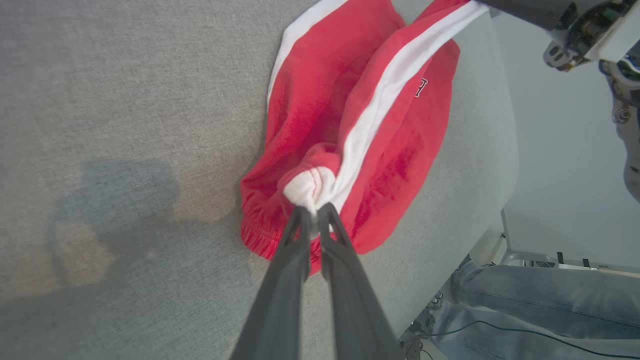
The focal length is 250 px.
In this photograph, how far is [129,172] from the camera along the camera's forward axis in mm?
139

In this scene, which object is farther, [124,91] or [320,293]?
[320,293]

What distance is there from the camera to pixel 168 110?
15.4cm

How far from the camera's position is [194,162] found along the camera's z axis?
16.1 cm

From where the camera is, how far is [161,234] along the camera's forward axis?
14.7 cm

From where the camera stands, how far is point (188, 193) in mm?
157

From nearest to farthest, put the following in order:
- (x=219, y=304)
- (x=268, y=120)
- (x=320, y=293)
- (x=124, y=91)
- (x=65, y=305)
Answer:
(x=65, y=305)
(x=124, y=91)
(x=219, y=304)
(x=268, y=120)
(x=320, y=293)

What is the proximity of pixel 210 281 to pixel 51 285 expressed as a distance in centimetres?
7.9

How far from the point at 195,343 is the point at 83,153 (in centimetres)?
13.2

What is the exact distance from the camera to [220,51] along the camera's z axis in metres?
0.18

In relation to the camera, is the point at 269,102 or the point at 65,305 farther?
the point at 269,102

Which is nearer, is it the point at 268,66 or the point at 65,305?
the point at 65,305

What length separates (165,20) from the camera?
159mm

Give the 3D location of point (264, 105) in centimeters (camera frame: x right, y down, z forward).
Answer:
(-4.5, -7.0, 19.8)

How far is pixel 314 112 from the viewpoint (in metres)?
0.19

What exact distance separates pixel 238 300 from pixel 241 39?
0.660 feet

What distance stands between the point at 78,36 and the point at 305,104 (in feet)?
0.46

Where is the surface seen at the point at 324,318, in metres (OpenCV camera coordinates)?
(0.004, 0.122, 0.234)

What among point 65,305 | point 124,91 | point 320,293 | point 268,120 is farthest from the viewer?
point 320,293

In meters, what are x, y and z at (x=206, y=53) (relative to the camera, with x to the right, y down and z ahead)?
(-0.082, -0.099, 0.173)

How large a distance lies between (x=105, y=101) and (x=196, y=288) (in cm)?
12.4

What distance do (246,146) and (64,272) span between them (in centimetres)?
12.6

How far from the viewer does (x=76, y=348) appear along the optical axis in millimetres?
119
